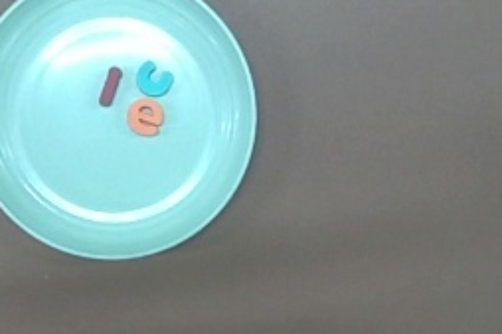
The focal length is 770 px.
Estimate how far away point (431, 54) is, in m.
0.541
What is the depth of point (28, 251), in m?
0.558
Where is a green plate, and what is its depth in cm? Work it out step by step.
Pixel: (54, 149)
Opposite edges: (7, 10), (214, 217)
Size in pixels = √((214 − 7)² + (217 − 10)²) = 293 px
Physical size ≈ 19.8 cm
Distance from the camera = focal length × physical size / size in pixels = 770 × 19.8 / 293 = 52.0 cm
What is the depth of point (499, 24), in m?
0.539
